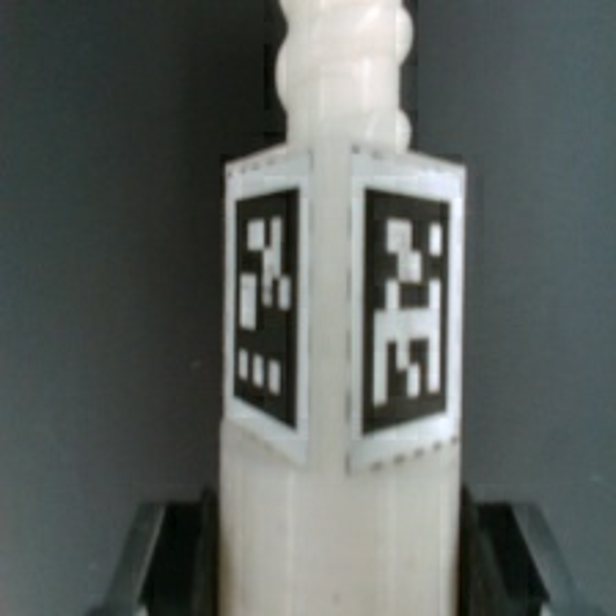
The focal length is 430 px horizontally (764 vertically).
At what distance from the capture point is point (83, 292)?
10.8 centimetres

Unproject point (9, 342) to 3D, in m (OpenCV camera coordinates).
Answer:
(-0.075, 0.005, 0.107)

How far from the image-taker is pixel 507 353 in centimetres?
12.0

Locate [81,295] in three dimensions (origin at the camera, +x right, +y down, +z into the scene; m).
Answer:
(-0.057, -0.001, 0.108)

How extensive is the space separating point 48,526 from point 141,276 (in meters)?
0.043

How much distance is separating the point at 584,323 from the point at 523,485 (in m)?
0.030

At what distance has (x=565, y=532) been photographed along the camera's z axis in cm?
12.4

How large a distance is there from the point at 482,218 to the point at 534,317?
22 mm

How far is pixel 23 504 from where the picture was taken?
0.110 meters

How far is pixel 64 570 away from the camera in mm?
112

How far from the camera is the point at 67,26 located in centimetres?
10.4

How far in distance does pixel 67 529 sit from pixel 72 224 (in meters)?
0.044

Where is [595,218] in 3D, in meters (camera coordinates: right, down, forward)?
(0.078, -0.013, 0.120)

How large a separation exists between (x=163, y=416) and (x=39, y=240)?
0.038m

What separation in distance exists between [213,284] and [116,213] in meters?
0.025

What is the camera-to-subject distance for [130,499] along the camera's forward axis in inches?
4.42

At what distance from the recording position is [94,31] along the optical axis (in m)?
0.105

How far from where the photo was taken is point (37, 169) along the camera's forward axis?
0.346ft
